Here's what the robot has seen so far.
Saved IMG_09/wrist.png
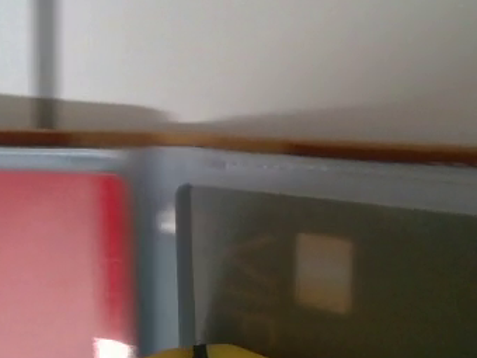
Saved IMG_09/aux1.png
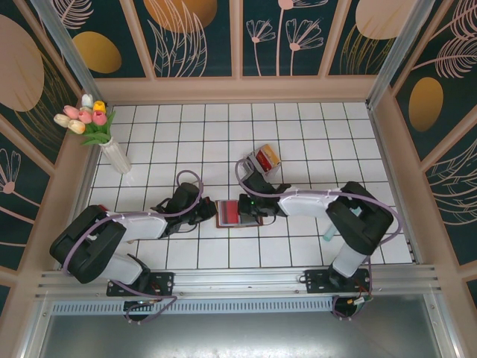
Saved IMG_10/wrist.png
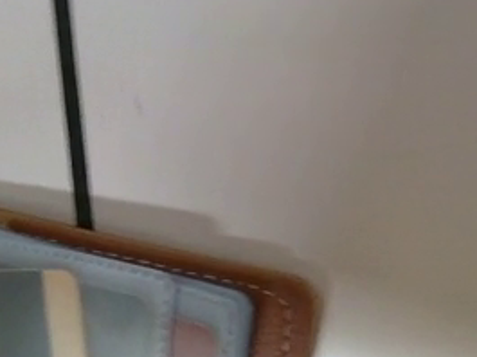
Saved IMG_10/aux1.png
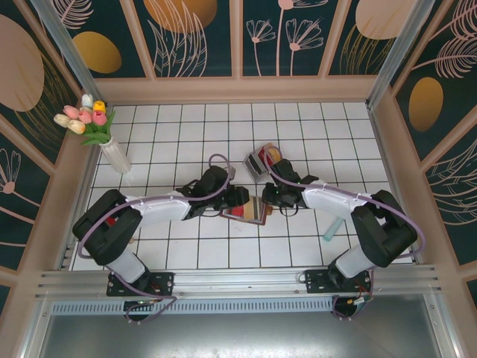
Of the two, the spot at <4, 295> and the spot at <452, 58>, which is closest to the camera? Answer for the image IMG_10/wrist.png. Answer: the spot at <452, 58>
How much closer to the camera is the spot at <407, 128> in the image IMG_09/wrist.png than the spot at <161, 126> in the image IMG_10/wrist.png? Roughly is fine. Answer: 4 centimeters
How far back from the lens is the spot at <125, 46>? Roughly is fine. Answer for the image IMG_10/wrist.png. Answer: 12 centimeters
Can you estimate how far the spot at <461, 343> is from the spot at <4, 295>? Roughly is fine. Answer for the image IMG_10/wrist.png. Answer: 8 centimeters
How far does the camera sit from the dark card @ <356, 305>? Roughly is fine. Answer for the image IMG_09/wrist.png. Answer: 9 centimeters
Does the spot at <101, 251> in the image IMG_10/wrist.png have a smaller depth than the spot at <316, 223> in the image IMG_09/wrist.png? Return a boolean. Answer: false
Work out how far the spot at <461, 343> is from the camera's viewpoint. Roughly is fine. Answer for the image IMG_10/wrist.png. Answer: 11 centimeters
